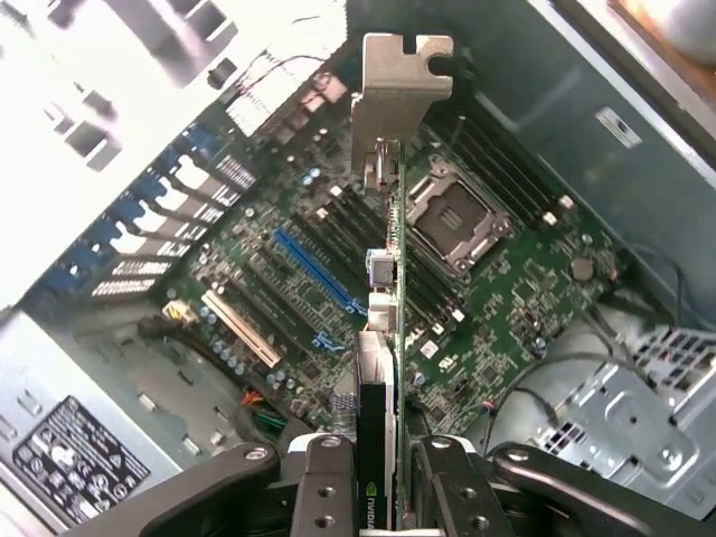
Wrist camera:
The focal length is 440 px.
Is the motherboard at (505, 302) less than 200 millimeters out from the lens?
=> no
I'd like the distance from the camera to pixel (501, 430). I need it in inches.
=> 15.8 inches
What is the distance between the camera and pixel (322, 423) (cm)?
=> 38.8 centimeters
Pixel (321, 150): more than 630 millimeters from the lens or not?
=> no
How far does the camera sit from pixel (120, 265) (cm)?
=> 29.6 centimeters
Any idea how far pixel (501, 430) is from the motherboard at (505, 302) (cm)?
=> 11.8 centimeters
